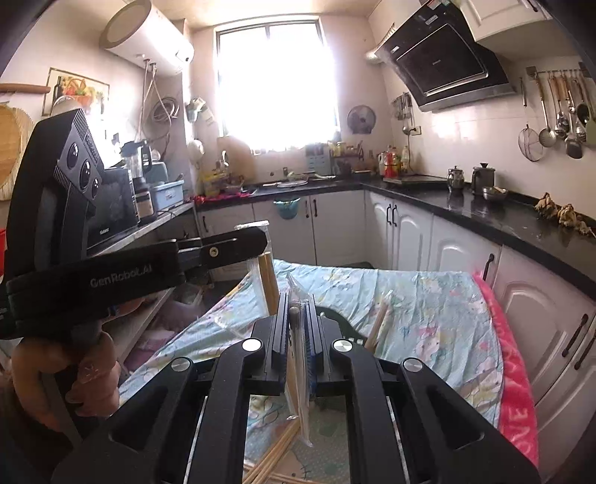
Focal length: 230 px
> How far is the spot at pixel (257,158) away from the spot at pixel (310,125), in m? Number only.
0.596
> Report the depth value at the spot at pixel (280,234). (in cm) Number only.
167.9
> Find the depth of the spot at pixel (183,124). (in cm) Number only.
156.4
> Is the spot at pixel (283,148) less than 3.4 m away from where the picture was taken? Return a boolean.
true
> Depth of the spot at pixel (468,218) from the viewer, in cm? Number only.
59.4
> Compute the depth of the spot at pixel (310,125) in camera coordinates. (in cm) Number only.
198.3
